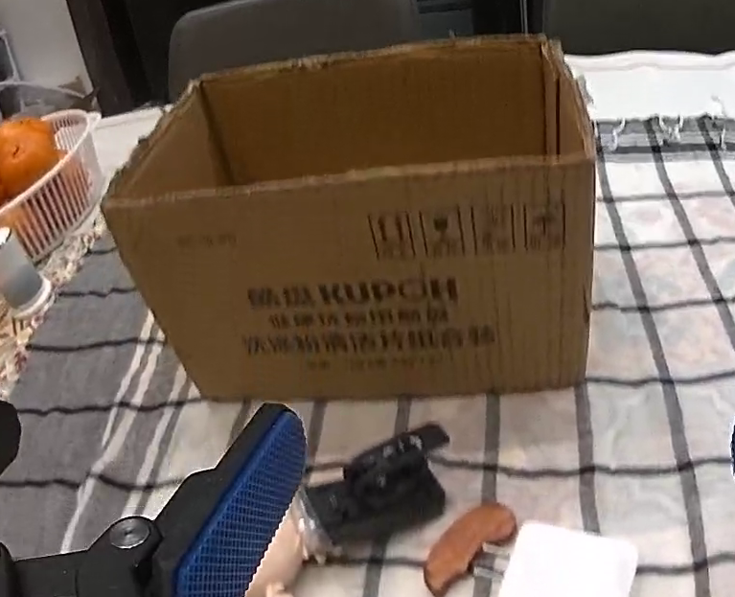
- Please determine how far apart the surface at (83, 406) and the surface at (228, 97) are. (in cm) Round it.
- About 24 centimetres
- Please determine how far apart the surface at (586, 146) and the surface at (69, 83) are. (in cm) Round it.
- About 195 centimetres
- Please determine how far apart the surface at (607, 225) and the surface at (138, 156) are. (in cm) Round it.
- About 32 centimetres
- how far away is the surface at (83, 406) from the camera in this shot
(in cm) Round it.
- About 39 centimetres
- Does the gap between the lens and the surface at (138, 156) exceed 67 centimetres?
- No
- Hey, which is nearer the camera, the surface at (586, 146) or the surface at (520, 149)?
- The surface at (586, 146)
